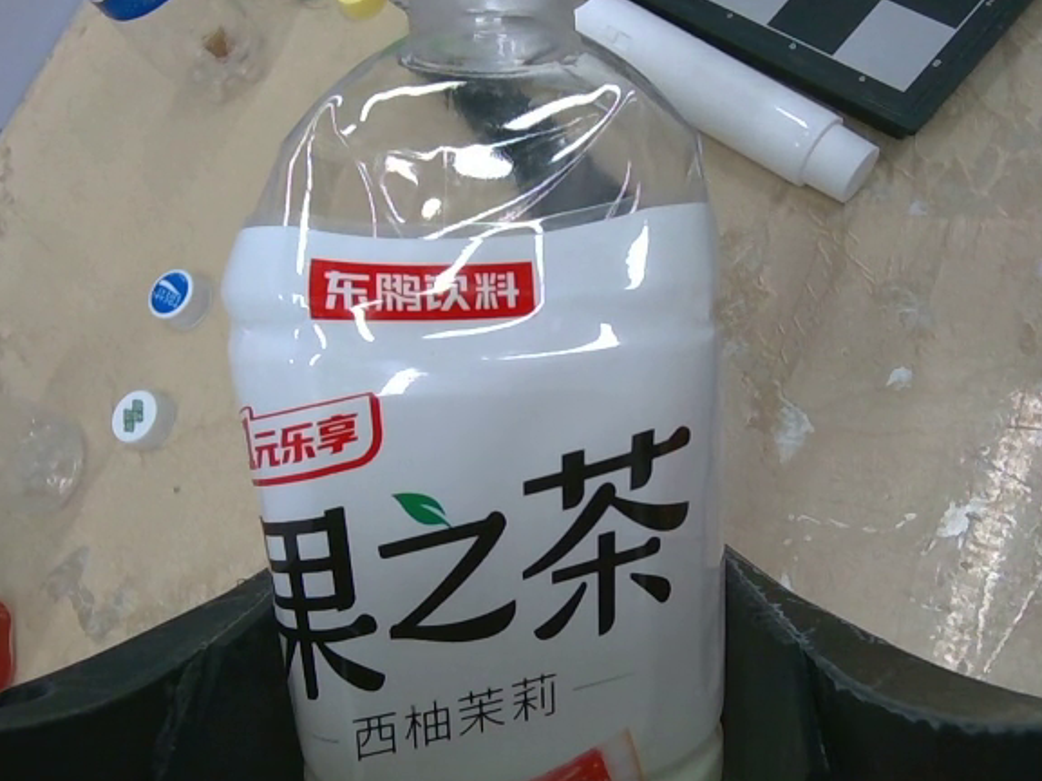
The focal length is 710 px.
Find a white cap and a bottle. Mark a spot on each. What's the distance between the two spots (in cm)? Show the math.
White cap: at (145, 414), depth ≈ 36.6 cm
Bottle: at (467, 291), depth ≈ 8.3 cm
Offset in the image plane ≈ 20.5 cm
Depth offset = 36.6 - 8.3 = 28.3 cm
Distance = √(offset in the image plane² + depth offset²) = √(20.5² + 28.3²) = 34.9 cm
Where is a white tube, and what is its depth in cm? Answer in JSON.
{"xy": [740, 107], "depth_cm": 30.3}
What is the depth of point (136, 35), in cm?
38.4
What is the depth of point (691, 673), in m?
0.100
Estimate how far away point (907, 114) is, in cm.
28.8
